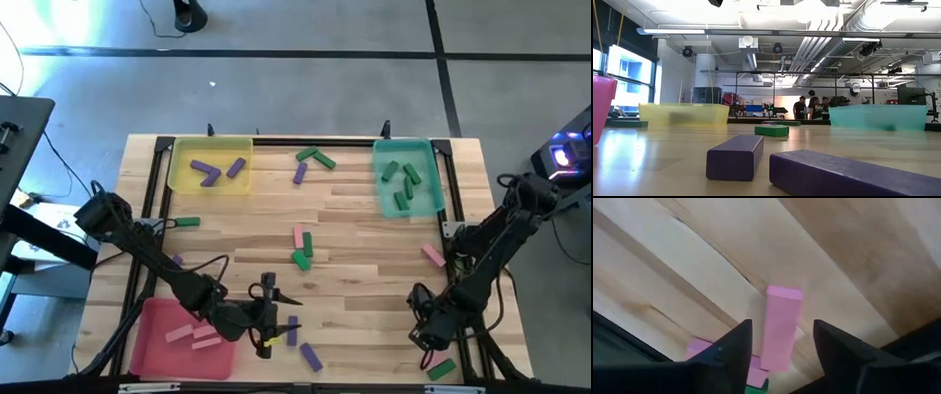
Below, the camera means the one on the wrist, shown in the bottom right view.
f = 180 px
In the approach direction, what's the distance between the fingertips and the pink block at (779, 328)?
Approximately 2.2cm

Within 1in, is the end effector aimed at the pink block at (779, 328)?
Yes

